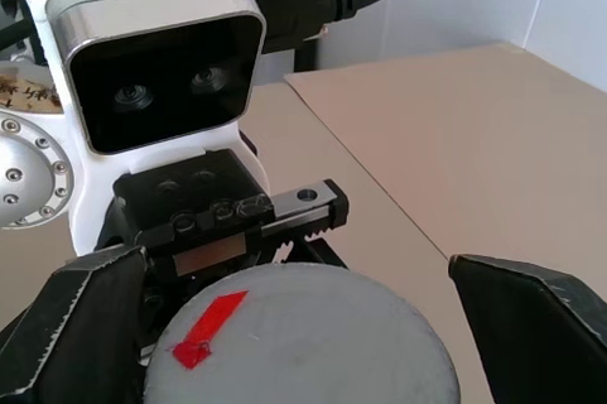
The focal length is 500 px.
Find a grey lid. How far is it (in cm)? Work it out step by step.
Location: (304, 374)
Opposite edges: (144, 384), (458, 384)
Size in pixels = 458 - 144 = 314 px
Physical size ~ 5.3 cm
Depth = focal length * physical size / size in pixels = 500 * 5.3 / 314 = 8.4 cm
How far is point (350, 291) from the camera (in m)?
0.096
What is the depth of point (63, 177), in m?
0.205
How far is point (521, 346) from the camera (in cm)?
7.7
